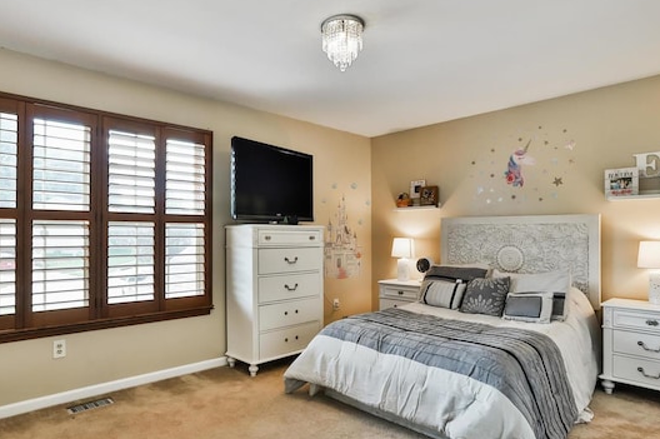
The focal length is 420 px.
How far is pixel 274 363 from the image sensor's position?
3.79 meters

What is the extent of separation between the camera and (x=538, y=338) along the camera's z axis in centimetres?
258

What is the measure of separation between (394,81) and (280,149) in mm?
1211

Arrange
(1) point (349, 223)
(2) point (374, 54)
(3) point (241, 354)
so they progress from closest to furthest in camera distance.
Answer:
(2) point (374, 54) < (3) point (241, 354) < (1) point (349, 223)

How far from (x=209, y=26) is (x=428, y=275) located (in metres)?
2.71

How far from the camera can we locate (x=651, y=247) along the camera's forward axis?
311 centimetres

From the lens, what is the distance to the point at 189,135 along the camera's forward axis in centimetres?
357

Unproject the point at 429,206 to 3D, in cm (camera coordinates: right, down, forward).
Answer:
(108, -13, 459)

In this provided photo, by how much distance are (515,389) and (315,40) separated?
231cm

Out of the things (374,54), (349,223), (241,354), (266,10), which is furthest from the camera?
(349,223)

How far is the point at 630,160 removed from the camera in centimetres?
344

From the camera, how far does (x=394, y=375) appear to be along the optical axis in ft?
8.08

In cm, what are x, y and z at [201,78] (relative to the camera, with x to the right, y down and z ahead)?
(-102, -112, 329)

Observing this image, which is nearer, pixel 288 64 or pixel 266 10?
pixel 266 10

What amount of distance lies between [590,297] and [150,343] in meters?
3.65

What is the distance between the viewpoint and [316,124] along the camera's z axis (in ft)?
15.4

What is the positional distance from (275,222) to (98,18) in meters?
2.16

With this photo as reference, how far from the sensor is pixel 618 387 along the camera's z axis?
3225 millimetres

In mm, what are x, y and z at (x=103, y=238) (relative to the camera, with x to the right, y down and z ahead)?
(-1686, 140, 3032)

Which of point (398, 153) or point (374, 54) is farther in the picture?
point (398, 153)

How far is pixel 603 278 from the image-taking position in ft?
11.7

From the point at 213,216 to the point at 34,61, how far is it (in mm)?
1703

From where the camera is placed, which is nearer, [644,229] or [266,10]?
[266,10]
